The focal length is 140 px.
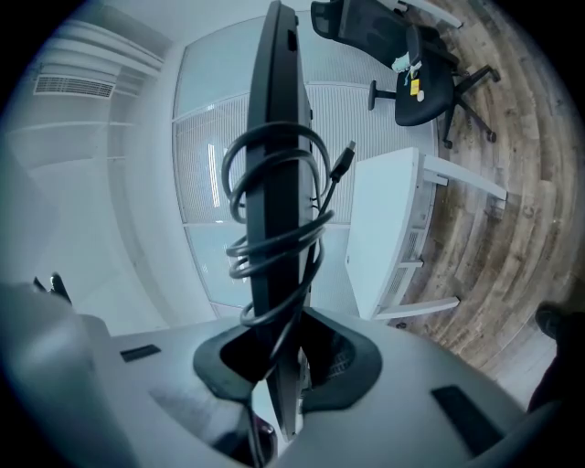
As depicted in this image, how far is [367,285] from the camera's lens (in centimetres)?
61.9

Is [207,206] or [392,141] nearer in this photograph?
[392,141]

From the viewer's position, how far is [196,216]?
3.717 feet

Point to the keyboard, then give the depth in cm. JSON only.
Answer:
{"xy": [275, 138], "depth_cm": 5.8}

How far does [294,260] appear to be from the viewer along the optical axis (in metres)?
0.07

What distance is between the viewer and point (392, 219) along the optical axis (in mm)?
435

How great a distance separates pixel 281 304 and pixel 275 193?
0.06 m

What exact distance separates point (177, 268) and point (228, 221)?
1.09 meters

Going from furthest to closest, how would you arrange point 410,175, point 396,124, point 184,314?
1. point 184,314
2. point 396,124
3. point 410,175

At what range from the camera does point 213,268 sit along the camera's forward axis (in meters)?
1.33

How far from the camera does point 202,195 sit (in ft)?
3.44

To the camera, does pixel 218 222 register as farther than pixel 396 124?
Yes

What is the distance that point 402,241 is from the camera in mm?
399

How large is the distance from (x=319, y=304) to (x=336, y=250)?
2.080ft

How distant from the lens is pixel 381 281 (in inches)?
19.53

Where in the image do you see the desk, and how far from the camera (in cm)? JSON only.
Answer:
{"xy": [384, 229], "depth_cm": 49.3}

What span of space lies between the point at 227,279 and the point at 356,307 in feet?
4.59

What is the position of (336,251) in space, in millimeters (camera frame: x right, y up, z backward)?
(346, -124, -1086)

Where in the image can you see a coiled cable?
[278, 244]

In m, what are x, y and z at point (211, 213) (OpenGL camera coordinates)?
(-0.728, 0.205, -1.102)
